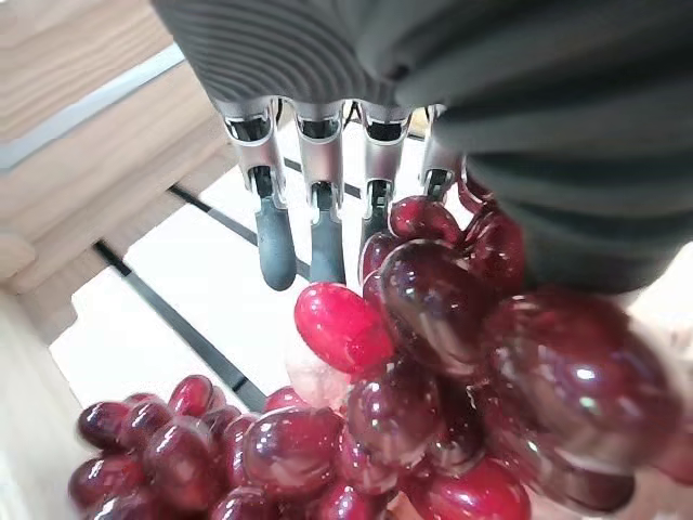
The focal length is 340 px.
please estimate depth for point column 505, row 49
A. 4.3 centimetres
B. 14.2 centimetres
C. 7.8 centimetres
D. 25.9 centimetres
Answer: A
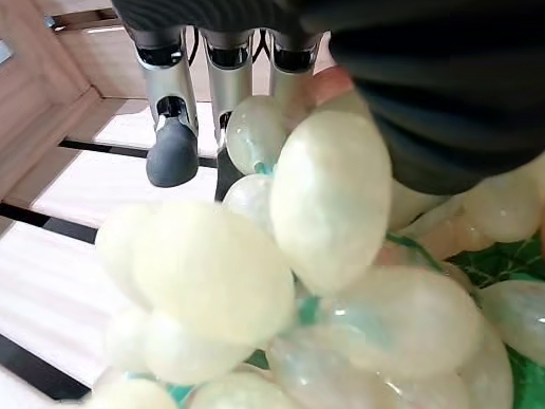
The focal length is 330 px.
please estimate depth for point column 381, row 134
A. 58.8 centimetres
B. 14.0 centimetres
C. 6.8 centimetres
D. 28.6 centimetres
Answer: C
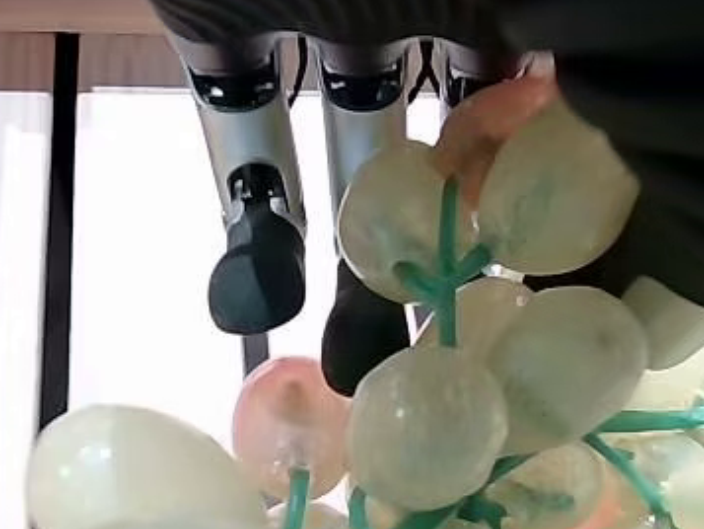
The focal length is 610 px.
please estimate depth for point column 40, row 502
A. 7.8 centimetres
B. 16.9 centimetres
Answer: A
